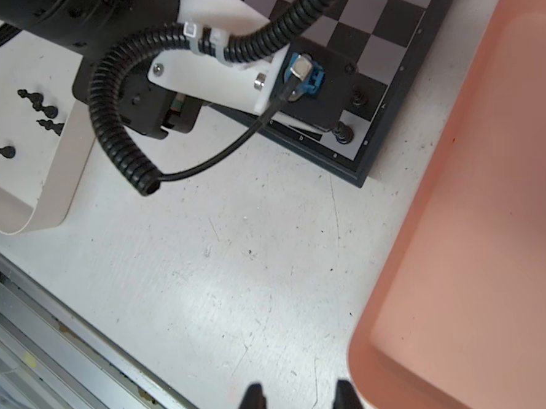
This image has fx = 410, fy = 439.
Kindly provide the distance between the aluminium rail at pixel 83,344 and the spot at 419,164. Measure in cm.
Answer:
I'd say 32.3 centimetres.
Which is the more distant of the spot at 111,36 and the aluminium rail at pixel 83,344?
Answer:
The aluminium rail at pixel 83,344, it's more distant.
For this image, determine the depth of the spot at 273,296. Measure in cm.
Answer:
Roughly 32.1 centimetres.
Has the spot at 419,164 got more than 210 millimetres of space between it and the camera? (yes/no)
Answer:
Yes
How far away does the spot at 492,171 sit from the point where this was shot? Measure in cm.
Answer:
The depth is 26.8 centimetres.
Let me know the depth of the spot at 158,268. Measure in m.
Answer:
It's about 0.361 metres away.
